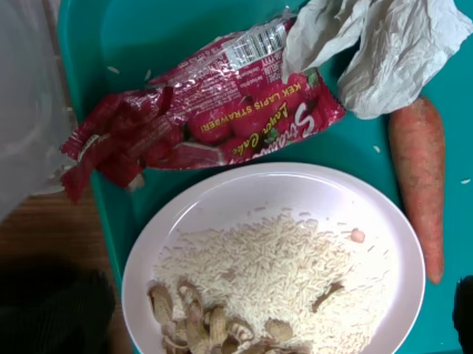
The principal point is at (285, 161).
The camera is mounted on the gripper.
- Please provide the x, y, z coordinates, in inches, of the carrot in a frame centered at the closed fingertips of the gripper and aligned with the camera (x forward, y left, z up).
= (4.2, -3.0, 0.8)
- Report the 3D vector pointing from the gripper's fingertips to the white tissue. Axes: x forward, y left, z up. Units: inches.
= (1.9, -1.7, 3.4)
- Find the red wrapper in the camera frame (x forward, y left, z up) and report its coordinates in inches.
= (7.2, 1.6, 0.9)
